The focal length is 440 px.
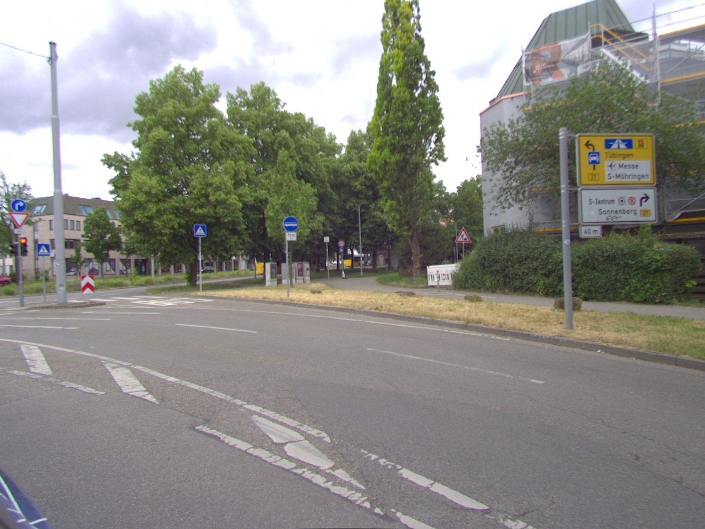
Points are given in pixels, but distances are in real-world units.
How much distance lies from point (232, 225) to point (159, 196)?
5.14 m

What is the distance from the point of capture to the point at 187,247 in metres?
31.7

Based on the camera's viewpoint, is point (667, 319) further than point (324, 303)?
No

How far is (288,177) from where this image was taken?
2382 cm

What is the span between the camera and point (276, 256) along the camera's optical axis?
35.6m

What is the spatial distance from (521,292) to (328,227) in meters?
24.7

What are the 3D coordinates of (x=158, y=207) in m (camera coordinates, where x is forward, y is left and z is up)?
(24.87, 10.97, 3.11)

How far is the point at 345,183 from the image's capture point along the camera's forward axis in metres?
39.6

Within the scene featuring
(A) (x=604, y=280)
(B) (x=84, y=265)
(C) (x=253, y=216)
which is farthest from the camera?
(B) (x=84, y=265)

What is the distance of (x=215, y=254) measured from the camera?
1199 inches

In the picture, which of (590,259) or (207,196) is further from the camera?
(207,196)

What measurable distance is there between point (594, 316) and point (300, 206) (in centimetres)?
1730

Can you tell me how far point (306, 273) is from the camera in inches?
1232

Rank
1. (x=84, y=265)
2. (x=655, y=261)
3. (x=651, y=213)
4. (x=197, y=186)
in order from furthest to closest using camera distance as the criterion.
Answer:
(x=84, y=265) > (x=197, y=186) > (x=655, y=261) > (x=651, y=213)

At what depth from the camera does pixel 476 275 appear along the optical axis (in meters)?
19.3

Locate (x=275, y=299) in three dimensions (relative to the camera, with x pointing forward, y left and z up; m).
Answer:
(16.35, 2.88, -1.27)

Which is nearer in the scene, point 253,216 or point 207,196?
point 207,196

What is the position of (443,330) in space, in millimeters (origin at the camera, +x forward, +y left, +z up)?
(9538, -1977, -1382)

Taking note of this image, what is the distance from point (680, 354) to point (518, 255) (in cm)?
1109

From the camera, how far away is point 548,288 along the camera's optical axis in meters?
16.3

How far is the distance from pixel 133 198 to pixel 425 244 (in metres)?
16.6

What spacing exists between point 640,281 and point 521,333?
7.66 metres

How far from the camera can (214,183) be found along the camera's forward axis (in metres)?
25.9
